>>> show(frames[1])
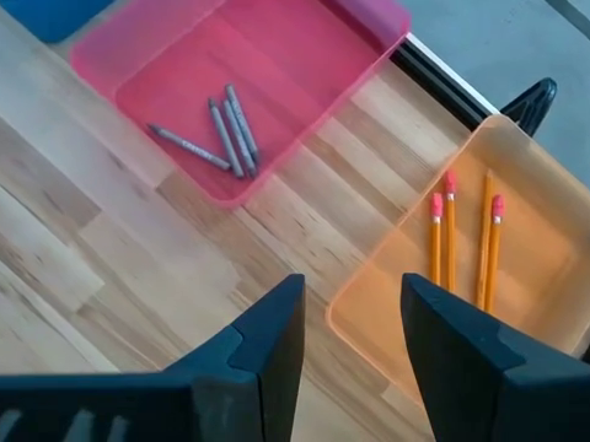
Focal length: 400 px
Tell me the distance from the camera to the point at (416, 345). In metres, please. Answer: Maybe 0.091 metres.
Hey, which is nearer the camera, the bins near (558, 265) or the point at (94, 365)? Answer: the point at (94, 365)
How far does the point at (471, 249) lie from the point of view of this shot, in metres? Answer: Depth: 0.400 metres.
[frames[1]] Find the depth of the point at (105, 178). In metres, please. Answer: The point at (105, 178) sits about 0.384 metres away.
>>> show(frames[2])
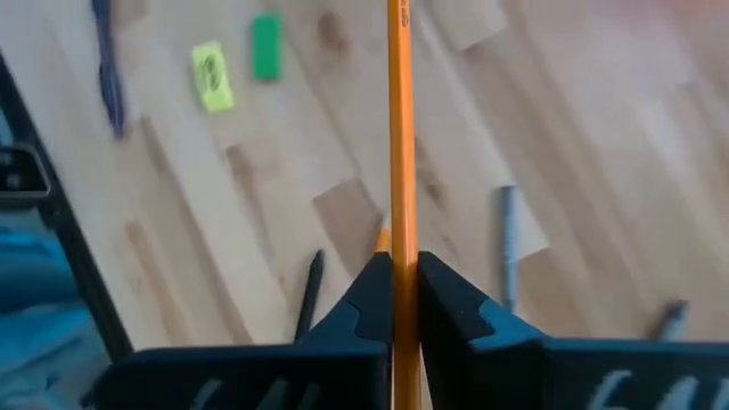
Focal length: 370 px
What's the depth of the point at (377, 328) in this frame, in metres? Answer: Roughly 0.063 metres.
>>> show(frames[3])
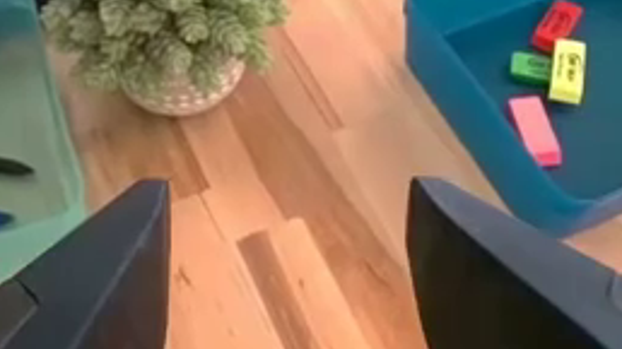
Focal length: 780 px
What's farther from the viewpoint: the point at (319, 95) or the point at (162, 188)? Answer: The point at (319, 95) is further away.
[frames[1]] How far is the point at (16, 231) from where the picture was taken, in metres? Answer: 0.368 metres from the camera.
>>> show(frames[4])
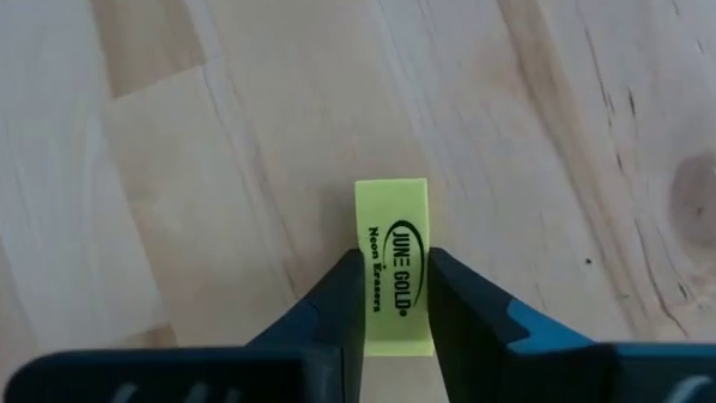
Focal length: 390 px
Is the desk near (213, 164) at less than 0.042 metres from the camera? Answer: No
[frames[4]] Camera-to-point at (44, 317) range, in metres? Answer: Depth: 0.104 metres.
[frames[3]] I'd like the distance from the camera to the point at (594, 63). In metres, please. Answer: 0.572 metres, roughly.
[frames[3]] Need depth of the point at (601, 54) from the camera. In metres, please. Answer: It's roughly 0.578 metres from the lens.
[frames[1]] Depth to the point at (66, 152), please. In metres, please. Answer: It's roughly 0.386 metres from the lens.
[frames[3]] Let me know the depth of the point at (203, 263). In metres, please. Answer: Maybe 0.475 metres.
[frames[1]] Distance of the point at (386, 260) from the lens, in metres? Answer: That's 0.392 metres.
